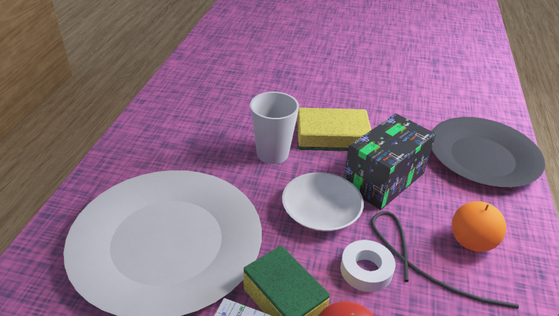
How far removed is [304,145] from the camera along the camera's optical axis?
0.78 meters

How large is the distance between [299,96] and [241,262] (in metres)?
0.40

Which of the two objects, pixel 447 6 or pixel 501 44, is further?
pixel 447 6

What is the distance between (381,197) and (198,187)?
254mm

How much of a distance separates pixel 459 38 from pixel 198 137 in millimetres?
665

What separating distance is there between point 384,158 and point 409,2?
751mm

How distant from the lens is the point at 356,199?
0.68 m

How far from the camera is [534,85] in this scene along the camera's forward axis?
7.818ft

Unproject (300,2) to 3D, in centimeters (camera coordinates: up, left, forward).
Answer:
(38.7, -5.2, 123.0)

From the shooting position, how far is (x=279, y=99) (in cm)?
74.5

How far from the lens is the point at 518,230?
66.8 centimetres

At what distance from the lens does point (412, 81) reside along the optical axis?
960mm

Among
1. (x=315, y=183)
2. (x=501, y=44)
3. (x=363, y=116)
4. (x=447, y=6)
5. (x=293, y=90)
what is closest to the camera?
(x=315, y=183)

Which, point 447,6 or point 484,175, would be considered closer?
point 484,175

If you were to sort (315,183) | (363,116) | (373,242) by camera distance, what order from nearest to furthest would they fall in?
(373,242) < (315,183) < (363,116)

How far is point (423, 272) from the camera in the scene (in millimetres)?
602

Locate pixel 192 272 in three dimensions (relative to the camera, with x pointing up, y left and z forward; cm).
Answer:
(-13.8, 10.5, 59.0)

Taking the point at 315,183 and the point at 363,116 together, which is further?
the point at 363,116

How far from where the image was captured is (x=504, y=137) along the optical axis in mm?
812

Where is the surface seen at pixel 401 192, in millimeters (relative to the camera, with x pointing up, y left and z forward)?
(-50, -176, 714)

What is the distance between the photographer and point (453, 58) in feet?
3.40

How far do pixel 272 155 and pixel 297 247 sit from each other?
16.5cm

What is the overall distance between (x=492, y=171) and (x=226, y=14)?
2.319 ft
